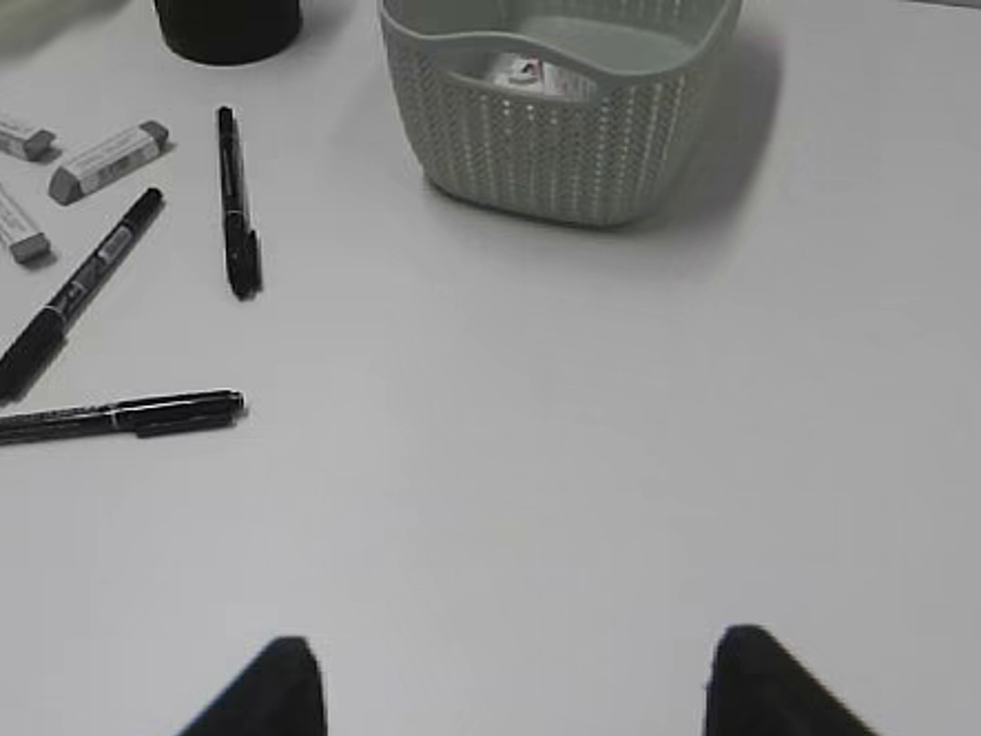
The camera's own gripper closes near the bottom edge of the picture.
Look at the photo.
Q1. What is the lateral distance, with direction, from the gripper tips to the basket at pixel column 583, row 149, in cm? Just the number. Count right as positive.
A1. 3

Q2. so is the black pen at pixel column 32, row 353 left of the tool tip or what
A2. yes

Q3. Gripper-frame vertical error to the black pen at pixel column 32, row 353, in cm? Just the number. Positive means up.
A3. -6

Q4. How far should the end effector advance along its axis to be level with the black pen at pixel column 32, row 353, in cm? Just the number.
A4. 34

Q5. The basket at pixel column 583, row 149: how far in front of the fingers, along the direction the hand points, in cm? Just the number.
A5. 39

